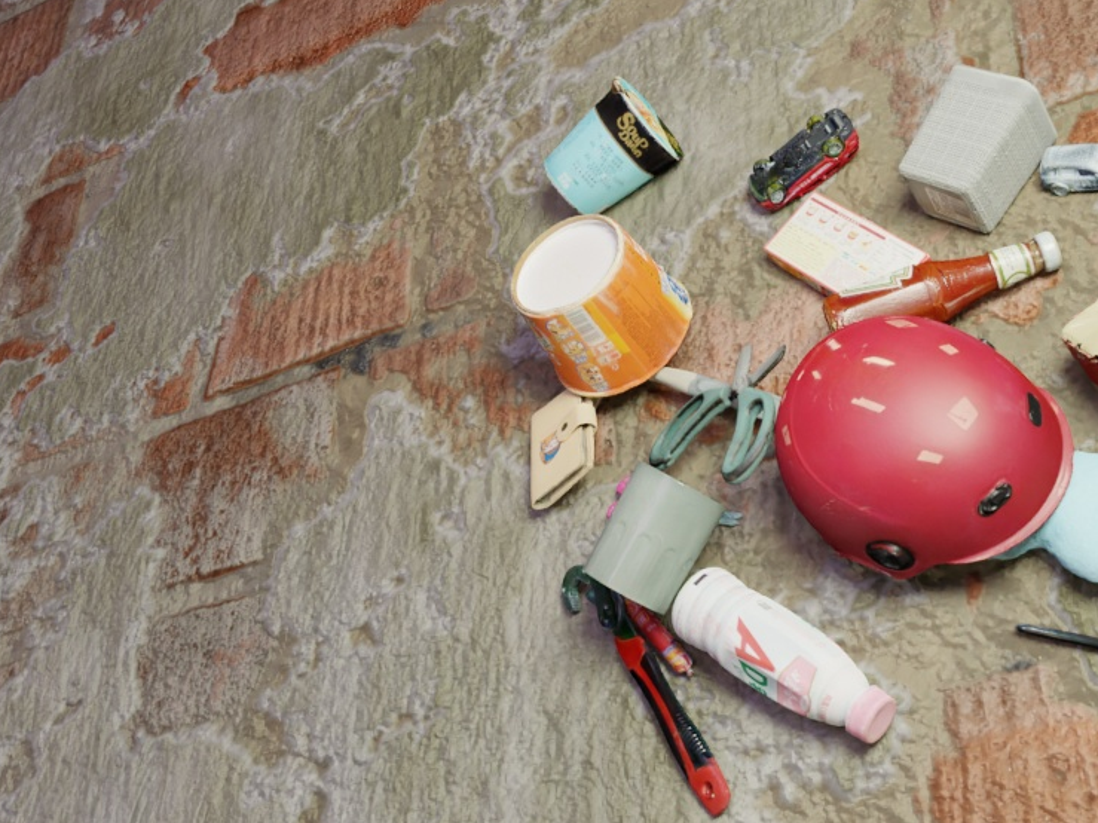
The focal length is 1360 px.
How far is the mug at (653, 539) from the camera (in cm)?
114.6
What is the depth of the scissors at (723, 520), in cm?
123.1
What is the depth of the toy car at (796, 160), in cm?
133.4
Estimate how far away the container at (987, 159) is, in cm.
122.3
